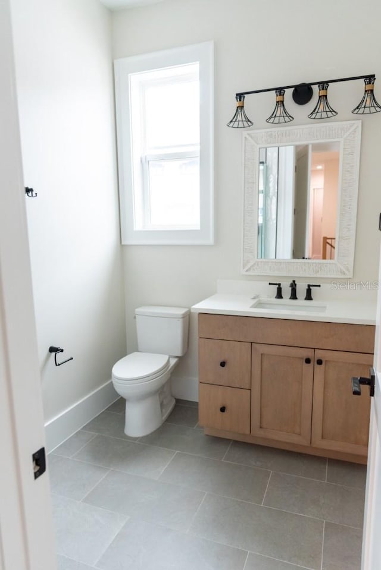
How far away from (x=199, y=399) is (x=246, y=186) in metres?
1.47

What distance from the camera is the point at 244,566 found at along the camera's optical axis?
4.99 feet

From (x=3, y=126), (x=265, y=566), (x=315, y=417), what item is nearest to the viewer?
(x=3, y=126)

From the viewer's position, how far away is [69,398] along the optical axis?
98.1 inches

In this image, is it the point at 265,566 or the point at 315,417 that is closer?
the point at 265,566

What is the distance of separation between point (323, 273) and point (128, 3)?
234 cm

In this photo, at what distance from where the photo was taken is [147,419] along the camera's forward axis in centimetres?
249

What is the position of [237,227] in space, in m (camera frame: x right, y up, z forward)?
(0.34, 0.41, 2.67)

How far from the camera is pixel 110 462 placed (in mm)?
2201

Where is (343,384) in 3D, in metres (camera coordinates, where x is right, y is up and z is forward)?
(0.83, -0.54, 2.03)

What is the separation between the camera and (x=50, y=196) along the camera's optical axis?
2.24 meters

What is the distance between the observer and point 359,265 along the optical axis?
240cm

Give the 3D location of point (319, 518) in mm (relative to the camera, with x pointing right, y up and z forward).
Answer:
(610, -1107, 1765)

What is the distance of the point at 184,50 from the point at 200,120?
48cm

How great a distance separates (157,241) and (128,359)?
94cm

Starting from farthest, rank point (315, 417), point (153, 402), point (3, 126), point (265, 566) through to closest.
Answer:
1. point (153, 402)
2. point (315, 417)
3. point (265, 566)
4. point (3, 126)

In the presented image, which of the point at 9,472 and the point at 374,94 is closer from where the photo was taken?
the point at 9,472

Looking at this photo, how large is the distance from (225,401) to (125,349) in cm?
117

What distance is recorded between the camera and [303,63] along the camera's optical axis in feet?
7.72

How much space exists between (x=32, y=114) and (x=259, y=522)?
2.41 metres

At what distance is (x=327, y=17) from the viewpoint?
2252 mm

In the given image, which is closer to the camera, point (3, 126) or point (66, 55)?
point (3, 126)

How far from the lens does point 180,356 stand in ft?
9.23
